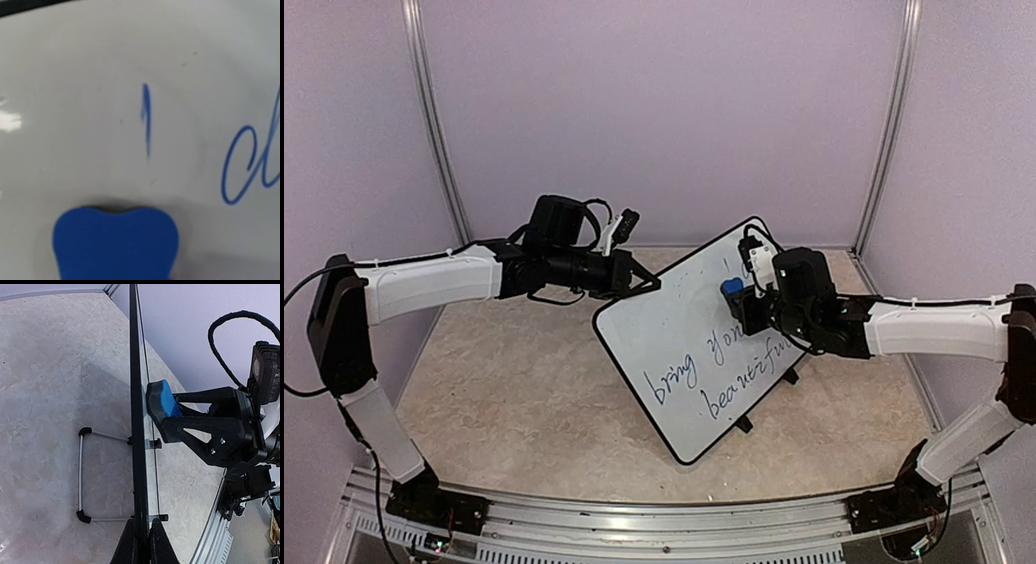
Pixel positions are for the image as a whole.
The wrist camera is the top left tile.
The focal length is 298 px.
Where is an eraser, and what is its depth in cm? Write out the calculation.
Position in the image: (115, 243)
Edges: (52, 242), (178, 242)
Span in the image = 178 - 52 = 126 px
Physical span ~ 3.8 cm
Distance = focal length * physical span / span in the image = 298 * 3.8 / 126 = 9.0 cm
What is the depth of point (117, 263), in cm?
8.6
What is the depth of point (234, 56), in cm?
10.9
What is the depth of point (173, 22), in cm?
10.3
